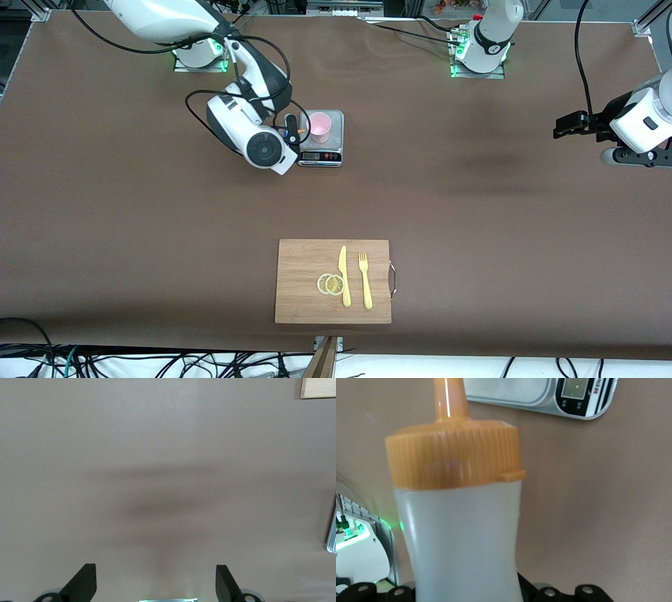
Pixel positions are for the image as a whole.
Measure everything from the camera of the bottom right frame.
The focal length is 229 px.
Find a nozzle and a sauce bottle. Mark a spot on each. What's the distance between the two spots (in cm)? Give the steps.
Nozzle: at (449, 386), depth ≈ 9.2 cm
Sauce bottle: at (458, 545), depth ≈ 9.0 cm
Gap across the image ≈ 6.4 cm
Depth gap = 9.2 - 9.0 = 0.2 cm
Distance = sqrt(gap across the image^2 + depth gap^2) = sqrt(6.4^2 + 0.2^2) = 6.4 cm
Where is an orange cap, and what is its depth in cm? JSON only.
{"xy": [453, 457], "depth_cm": 7.9}
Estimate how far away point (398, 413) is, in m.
0.39
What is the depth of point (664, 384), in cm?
19.2
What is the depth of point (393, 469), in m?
0.09
